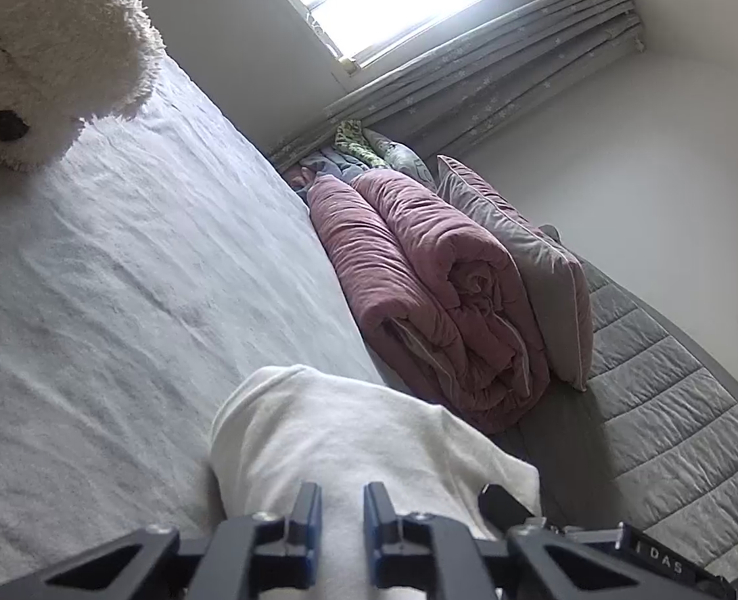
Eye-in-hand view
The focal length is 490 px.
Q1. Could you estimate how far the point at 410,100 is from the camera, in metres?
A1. About 2.201 metres.

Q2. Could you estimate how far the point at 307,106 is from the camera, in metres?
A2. About 2.221 metres.

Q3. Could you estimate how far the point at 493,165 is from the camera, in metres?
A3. About 2.326 metres.

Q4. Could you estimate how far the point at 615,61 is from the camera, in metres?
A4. About 2.433 metres.

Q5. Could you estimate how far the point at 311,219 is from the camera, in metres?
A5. About 1.221 metres.

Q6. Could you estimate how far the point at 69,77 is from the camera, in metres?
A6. About 0.194 metres.

